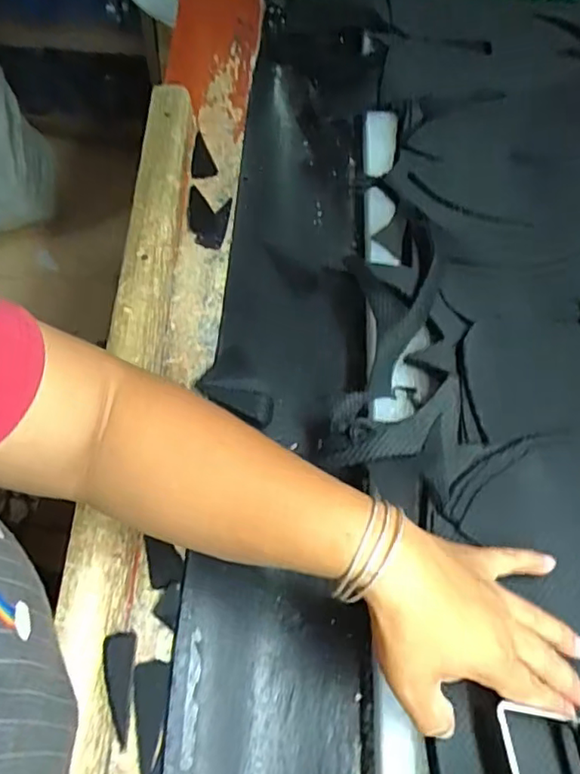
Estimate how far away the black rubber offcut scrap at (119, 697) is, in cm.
40.7
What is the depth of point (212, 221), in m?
0.614
